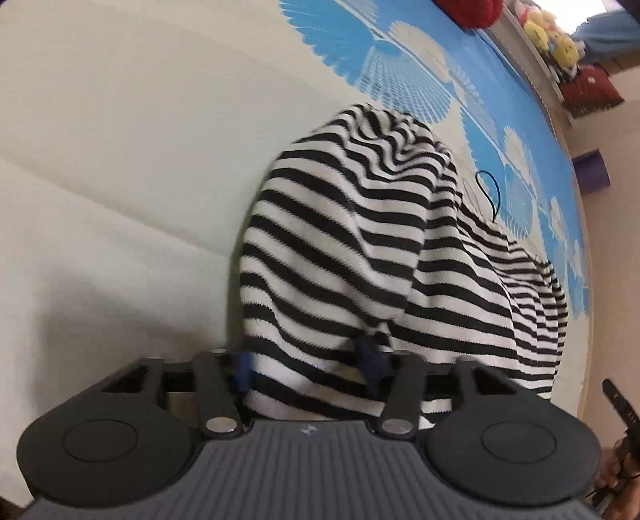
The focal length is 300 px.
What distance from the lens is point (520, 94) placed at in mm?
684

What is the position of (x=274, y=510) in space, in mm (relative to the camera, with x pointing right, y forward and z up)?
(-7, 35, -41)

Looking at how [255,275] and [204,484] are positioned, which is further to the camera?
[255,275]

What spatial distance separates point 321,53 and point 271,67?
0.206 feet

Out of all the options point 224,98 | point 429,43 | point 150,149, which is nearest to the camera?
point 150,149

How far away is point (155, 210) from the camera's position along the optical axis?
134mm

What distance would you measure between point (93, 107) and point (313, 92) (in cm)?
15.8

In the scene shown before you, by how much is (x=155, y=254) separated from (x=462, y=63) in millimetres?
592

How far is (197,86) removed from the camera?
15.5 cm

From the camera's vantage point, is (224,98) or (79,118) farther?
(224,98)

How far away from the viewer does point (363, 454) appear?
0.164 feet

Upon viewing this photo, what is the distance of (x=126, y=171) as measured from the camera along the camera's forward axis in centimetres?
12.7

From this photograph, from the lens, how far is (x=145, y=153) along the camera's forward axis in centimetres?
13.4

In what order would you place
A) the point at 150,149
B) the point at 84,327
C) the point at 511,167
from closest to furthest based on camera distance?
the point at 84,327 < the point at 150,149 < the point at 511,167

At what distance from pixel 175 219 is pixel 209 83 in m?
0.10

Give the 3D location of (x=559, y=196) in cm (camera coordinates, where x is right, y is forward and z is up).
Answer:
(73.0, 67.6, 19.6)

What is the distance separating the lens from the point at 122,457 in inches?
1.56

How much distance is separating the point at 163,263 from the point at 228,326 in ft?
0.15

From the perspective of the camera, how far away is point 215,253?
14.8 centimetres

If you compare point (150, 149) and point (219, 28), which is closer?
point (150, 149)

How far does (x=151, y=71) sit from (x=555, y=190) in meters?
0.95

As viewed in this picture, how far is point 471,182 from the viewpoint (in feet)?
1.04

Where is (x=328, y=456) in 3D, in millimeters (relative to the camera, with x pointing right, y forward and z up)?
(2, 49, -38)
